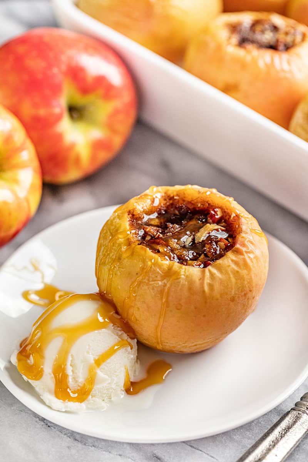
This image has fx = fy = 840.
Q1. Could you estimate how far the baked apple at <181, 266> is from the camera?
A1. about 363 millimeters

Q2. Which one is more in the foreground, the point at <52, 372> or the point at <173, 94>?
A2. the point at <52, 372>

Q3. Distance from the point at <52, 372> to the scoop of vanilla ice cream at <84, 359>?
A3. about 15 millimeters

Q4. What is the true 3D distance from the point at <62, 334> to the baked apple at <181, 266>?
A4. about 61 millimeters

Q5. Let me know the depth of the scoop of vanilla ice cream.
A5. about 368 millimeters

